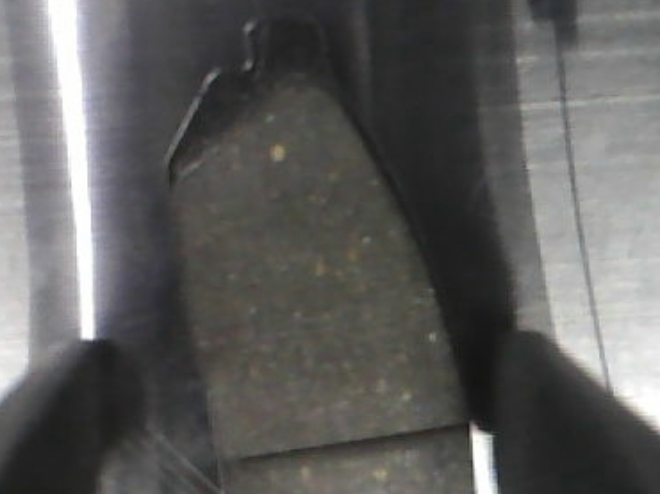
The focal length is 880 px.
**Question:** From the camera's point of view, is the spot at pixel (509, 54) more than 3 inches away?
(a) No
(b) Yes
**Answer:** (b) Yes

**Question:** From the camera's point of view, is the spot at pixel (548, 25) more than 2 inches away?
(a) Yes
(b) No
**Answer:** (a) Yes

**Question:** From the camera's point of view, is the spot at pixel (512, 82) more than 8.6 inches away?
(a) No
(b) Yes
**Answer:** (a) No

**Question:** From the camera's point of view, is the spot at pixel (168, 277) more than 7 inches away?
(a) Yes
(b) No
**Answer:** (b) No

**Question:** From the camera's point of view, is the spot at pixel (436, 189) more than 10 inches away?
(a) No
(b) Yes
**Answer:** (a) No

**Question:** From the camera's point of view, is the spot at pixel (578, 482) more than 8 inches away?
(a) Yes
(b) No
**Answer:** (b) No

